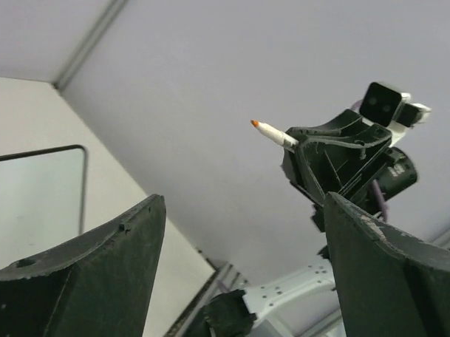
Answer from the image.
> Does the end effector have to travel left to line up with the whiteboard @ x=4, y=196?
1. Yes
2. No
1. Yes
> Distance the end effector must still advance to draw even with the whiteboard @ x=4, y=196?
1. 0.504 meters
2. 0.316 meters
3. 0.199 meters
4. 0.125 meters
4. 0.125 meters
> how far is the hand from the marker @ x=271, y=133 at the finger tips
1. 0.311 meters
2. 0.103 meters
3. 0.541 meters
4. 0.179 meters
2. 0.103 meters
